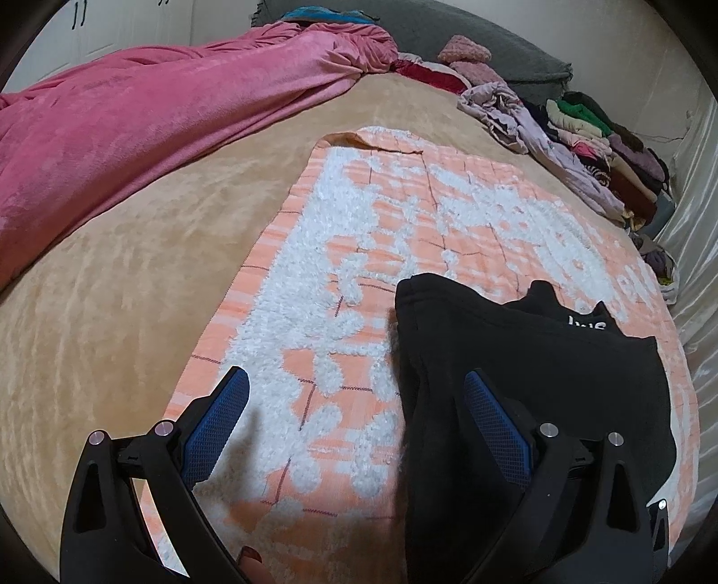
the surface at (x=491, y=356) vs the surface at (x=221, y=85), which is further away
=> The surface at (x=221, y=85).
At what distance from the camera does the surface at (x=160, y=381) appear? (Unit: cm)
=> About 13.2 centimeters.
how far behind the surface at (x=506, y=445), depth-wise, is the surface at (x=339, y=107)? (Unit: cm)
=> About 42.6 centimeters.
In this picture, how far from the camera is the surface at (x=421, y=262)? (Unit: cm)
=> About 23.0 centimeters.
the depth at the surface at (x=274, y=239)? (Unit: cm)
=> About 21.2 centimeters.
